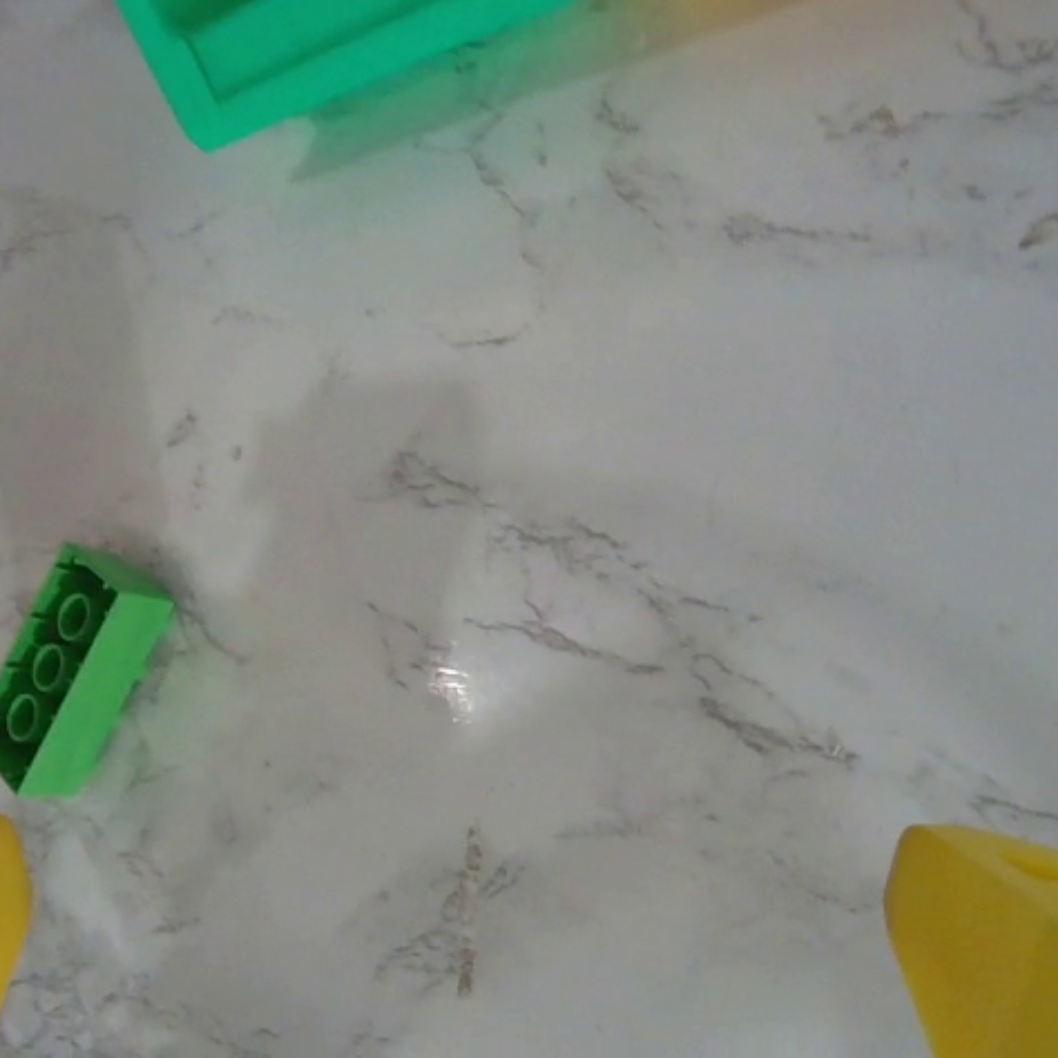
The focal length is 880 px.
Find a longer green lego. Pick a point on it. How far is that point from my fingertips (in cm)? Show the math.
Where the fingertips would meet: at (458, 868), depth ~ 9.3 cm
Longer green lego: at (92, 628), depth ~ 23.8 cm
Ahead = object depth - fingertip depth = 23.8 - 9.3 = 14.5 cm
Right of the fingertips ~ -9.9 cm
Down from the fingertips ~ -0.9 cm
Total distance = sqrt(ahead**2 + right**2 + down**2) = sqrt(14.5**2 + (-9.9)**2 + (-0.9)**2) = 17.6 cm
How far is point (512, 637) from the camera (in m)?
0.198
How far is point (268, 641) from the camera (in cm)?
23.3
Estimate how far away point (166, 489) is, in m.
0.267
